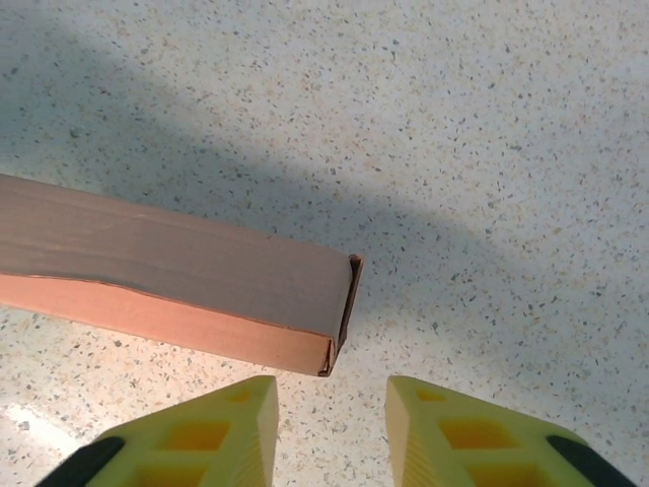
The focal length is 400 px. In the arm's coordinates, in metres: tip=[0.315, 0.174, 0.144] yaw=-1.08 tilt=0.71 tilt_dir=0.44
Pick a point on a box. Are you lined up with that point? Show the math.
Box: pixel (217, 288)
Spot straight below the gripper: (326, 381)
Gap right in the picture: about -0.034 m
Gap up in the picture: about 0.030 m
Picture right, in the arm's axes = (cos(yaw), sin(yaw)) = (cos(-1.08), sin(-1.08)) = (0.471, -0.882)
Picture up, in the arm's axes = (-sin(yaw), cos(yaw)) = (0.882, 0.471)
Move = gap right * picture right + gap up * picture up = -0.034 * (0.471, -0.882) + 0.030 * (0.882, 0.471) = (0.010, 0.044) m
Target = tip + move = (0.315, 0.174) + (0.010, 0.044) = (0.325, 0.218) m
Length of the move = sqrt(0.010^2 + 0.044^2) = 0.045 m
Lined up (within 0.02 m)? 0.045 >= 0.02, so no
